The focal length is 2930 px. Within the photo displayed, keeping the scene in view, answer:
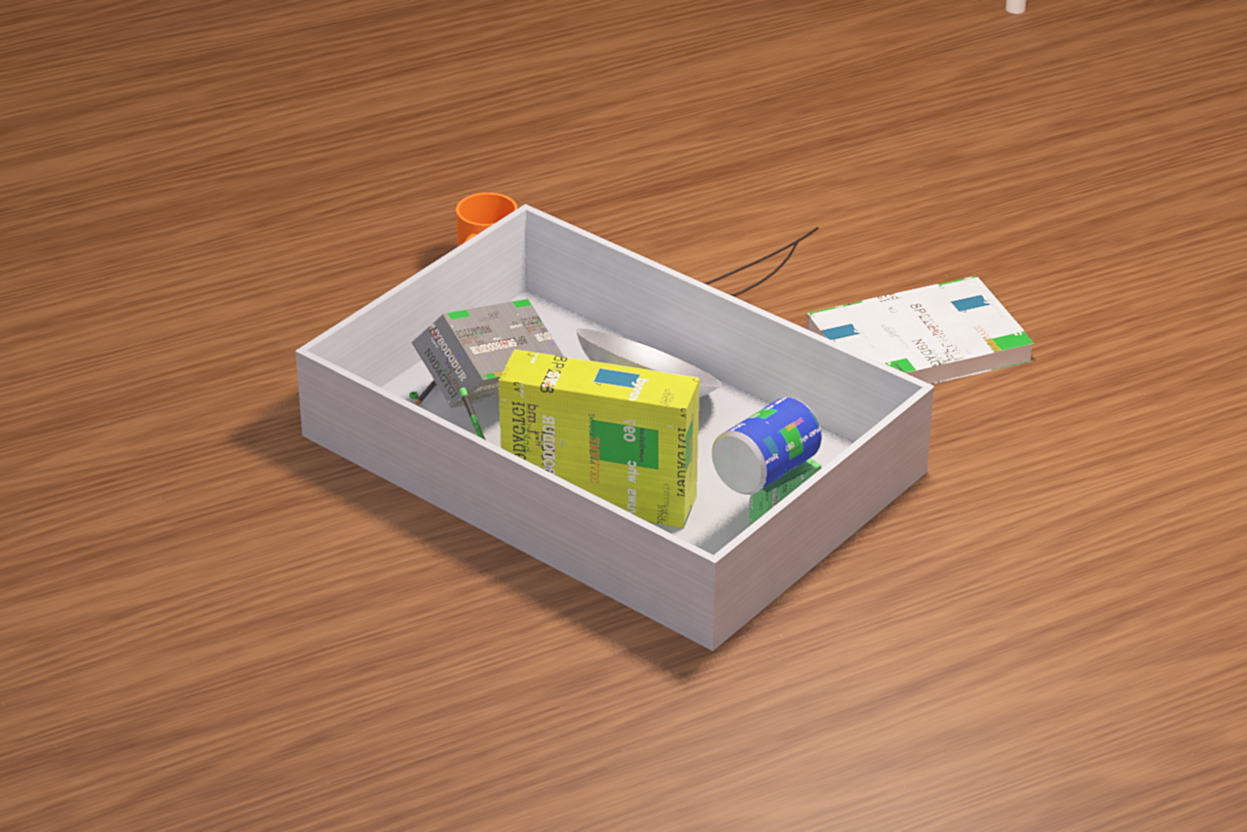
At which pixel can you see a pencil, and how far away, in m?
(472, 413), 3.285 m

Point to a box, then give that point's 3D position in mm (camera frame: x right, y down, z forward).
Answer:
[480,347], at (-162, -78, 3324)

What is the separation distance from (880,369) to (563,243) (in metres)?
0.466

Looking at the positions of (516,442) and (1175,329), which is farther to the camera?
(1175,329)

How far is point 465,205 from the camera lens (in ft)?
11.890

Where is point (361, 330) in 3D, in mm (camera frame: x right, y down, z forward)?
(-303, -99, 3391)

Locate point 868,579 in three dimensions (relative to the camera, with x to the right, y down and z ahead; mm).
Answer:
(266, 177, 3184)

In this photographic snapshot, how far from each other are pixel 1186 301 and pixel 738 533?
731 mm

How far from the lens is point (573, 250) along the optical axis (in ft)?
11.617

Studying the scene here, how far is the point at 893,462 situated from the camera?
10.695ft

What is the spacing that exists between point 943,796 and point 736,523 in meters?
0.472

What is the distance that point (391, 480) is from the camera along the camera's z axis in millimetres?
3320

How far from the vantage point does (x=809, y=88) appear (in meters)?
4.037

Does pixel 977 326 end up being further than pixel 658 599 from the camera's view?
Yes

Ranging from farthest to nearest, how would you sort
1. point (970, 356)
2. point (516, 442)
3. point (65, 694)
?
1. point (970, 356)
2. point (516, 442)
3. point (65, 694)

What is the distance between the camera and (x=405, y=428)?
10.677ft

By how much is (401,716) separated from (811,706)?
42.1 centimetres

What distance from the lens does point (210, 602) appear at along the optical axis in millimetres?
3151

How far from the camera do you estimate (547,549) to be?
10.469 ft
